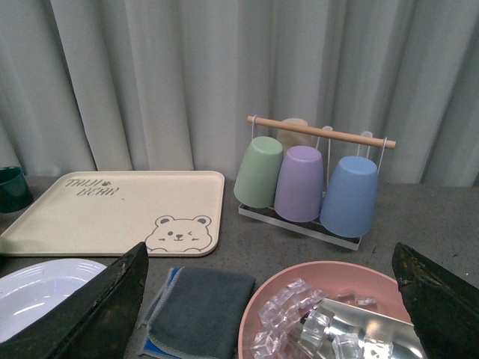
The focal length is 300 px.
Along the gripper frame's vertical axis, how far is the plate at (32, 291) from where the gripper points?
For the arm to point straight at the plate at (32, 291), its up/down shift in the gripper's frame is 26.7 centimeters down.

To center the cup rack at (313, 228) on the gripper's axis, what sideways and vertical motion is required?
Aligning the claw with the cup rack at (313, 228) in the gripper's frame takes 11.9 centimeters right and 25.9 centimeters down.

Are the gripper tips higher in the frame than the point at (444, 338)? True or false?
True.

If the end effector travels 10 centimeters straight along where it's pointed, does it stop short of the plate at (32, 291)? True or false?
true

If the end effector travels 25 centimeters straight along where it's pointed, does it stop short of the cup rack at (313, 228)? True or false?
true

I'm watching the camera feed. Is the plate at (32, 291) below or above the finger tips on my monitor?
The plate at (32, 291) appears below the finger tips in the image.

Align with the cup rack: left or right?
Relative to my fingers, the cup rack is on my right.

